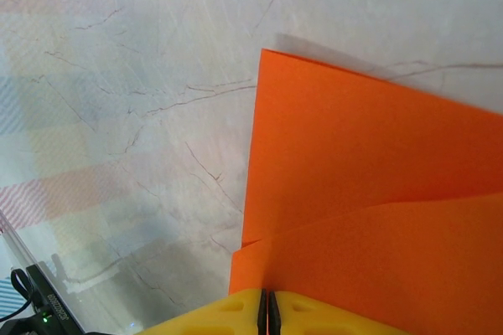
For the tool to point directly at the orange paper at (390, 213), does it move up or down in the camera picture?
To point right at the orange paper, the image-frame shift for the gripper is up.
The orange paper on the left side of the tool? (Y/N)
N
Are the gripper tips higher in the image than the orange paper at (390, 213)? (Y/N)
N.
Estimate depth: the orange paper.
Looking through the camera, the orange paper is about 6.0 centimetres away.
